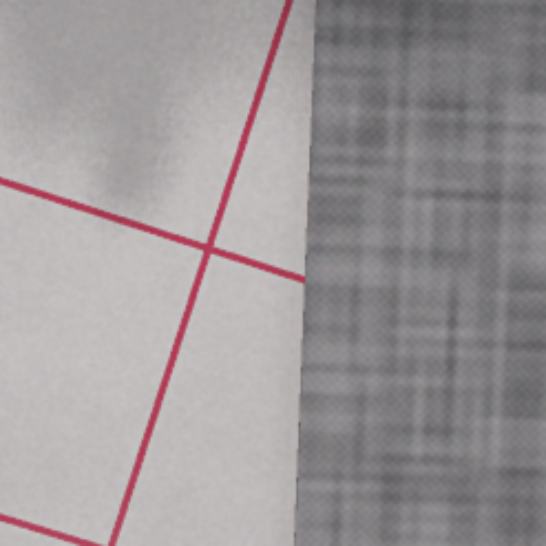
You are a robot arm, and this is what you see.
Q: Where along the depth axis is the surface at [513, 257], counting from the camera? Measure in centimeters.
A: About 16.5 centimeters.
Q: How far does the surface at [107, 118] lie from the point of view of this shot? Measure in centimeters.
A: It's roughly 16.1 centimeters from the lens.
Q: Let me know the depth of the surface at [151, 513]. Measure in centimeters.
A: Close to 16.4 centimeters.
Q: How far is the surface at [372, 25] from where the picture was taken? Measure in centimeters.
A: 16.2 centimeters from the camera.
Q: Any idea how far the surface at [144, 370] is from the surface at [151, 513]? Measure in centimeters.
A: approx 2.3 centimeters
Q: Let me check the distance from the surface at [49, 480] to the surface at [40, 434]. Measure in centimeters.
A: approx 0.7 centimeters
